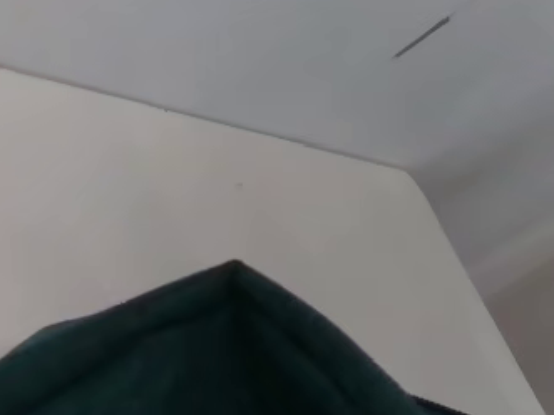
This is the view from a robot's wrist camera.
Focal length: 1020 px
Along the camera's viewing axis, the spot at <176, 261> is 541 mm out.
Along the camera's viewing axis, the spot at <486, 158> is 1004 mm out.
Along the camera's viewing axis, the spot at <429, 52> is 707 mm out.
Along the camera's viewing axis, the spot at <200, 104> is 629 mm out.
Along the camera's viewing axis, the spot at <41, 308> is 437 mm out.
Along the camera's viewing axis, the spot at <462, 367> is 783 mm out.
